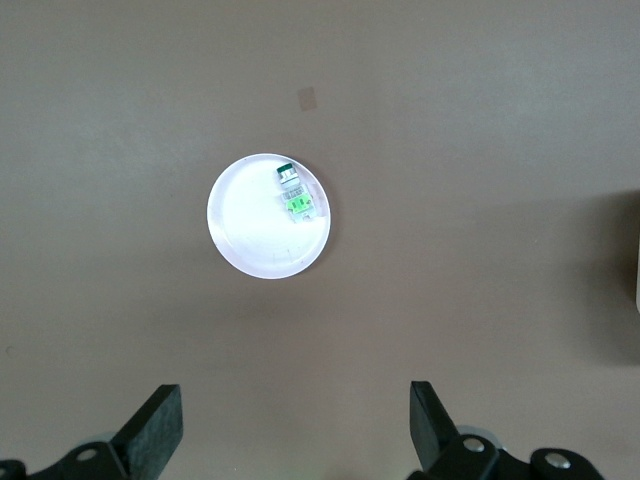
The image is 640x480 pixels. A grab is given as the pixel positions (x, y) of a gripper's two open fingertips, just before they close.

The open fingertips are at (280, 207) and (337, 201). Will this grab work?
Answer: Yes

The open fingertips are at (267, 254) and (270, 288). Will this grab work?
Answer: Yes

